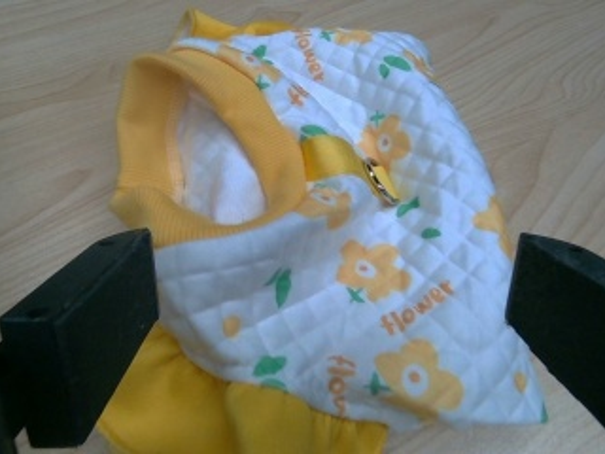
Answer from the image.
the folded flowered garment @ <345, 246> distance to camera:
162 millimetres.
distance from camera to the surface at <231, 369>:
120 millimetres.
the surface at <554, 294> distance to camera:
80 millimetres.
true distance the surface at <437, 286> to the folded flowered garment @ <345, 246>:
37 millimetres.
camera depth of the surface at <596, 27>:
313 millimetres.
sensor-to-surface at <437, 286> distance:
151 millimetres.
the surface at <182, 430> observed depth:
125 millimetres.
